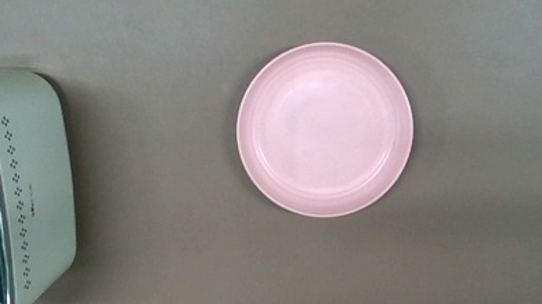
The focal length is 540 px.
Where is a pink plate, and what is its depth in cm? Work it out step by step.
Pixel: (324, 129)
Opposite edges: (237, 129), (414, 129)
Size in the image = 414 - 237 = 177 px
Real size ~ 20.2 cm
Depth = focal length * real size / size in the image = 540 * 20.2 / 177 = 61.6 cm
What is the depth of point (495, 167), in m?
0.634
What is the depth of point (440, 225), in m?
0.647
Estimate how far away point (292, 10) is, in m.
0.607
